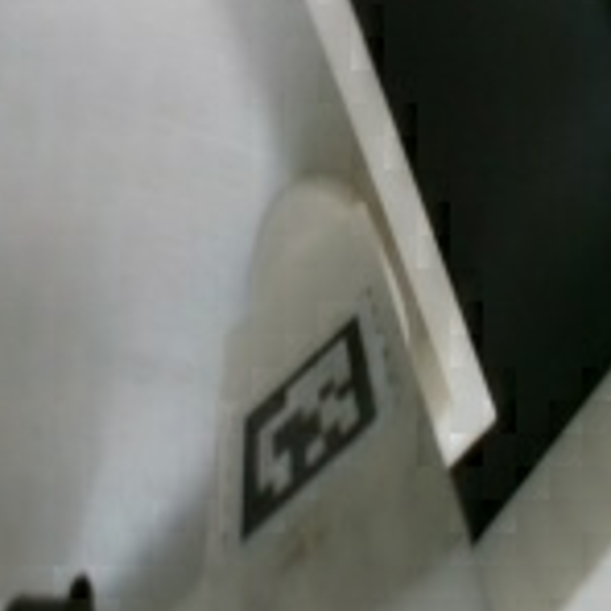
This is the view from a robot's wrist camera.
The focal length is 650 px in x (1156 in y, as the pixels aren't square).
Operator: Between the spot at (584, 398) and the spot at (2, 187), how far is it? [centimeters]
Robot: approx 14.4 cm
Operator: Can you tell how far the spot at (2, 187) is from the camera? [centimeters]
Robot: 14.7 cm or so.
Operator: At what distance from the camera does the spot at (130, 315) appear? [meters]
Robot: Its depth is about 0.154 m.
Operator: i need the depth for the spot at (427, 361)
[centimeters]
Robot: Roughly 15.0 cm.
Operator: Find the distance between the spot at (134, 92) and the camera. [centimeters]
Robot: Its depth is about 14.5 cm.
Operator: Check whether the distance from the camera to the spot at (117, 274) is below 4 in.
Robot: no
